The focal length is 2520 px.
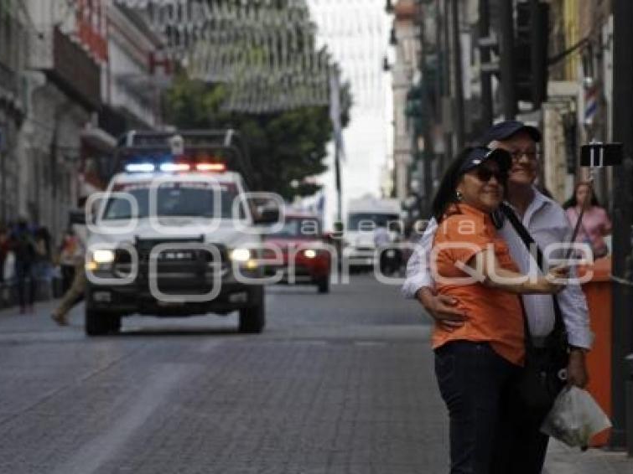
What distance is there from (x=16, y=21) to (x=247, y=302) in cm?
4827

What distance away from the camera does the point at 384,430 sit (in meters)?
16.1

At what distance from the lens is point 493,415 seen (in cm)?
913

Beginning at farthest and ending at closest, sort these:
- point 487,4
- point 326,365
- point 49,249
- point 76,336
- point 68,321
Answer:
point 49,249 → point 487,4 → point 68,321 → point 76,336 → point 326,365

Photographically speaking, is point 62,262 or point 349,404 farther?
point 62,262

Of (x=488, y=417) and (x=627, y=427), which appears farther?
(x=627, y=427)

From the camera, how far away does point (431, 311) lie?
365 inches

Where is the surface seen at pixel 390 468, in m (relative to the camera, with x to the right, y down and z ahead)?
(0.41, 1.27, 13.87)

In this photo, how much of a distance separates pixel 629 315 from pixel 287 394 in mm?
5071

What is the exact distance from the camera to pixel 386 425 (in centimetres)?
1650

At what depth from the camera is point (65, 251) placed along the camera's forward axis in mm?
53980

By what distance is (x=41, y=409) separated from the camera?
1763cm

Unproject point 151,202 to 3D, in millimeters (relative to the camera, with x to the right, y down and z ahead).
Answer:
(-1894, -399, 28942)

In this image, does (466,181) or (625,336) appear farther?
(625,336)

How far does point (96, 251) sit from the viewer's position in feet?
92.0

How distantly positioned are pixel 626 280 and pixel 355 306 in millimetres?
27557

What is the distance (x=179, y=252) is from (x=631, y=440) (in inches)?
561

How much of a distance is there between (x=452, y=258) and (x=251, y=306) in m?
19.1

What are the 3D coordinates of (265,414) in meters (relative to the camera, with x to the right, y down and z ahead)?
(-0.35, 1.21, 17.20)

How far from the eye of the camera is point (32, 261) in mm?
45667

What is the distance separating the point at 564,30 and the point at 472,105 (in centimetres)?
1602

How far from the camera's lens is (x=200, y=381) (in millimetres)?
20252

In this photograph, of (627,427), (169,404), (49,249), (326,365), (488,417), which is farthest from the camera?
(49,249)
